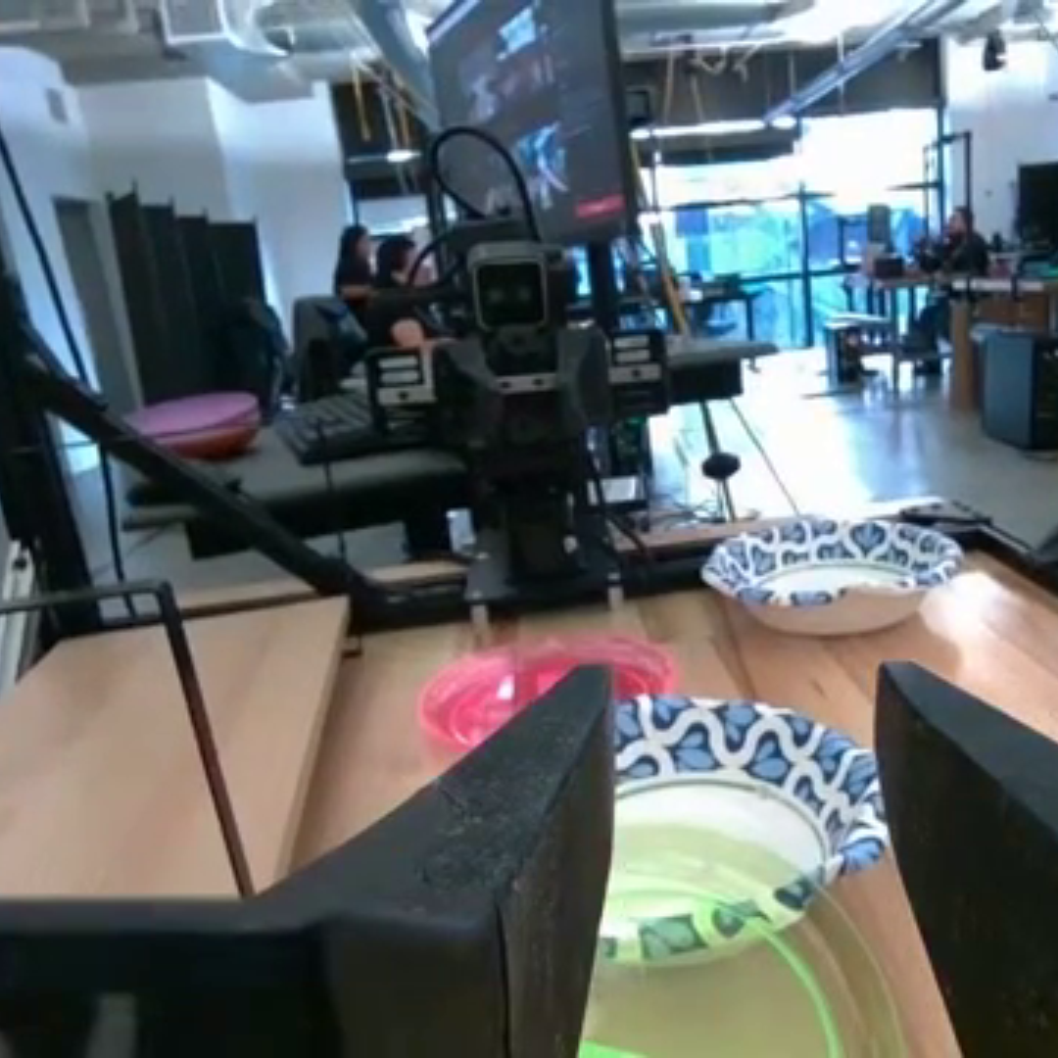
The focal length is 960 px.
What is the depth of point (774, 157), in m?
5.23
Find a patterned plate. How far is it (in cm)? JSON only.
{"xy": [821, 601], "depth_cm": 61.0}
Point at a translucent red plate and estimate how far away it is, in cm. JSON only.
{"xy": [492, 680], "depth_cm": 61.8}
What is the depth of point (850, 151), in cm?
523.7
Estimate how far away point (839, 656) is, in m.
0.62
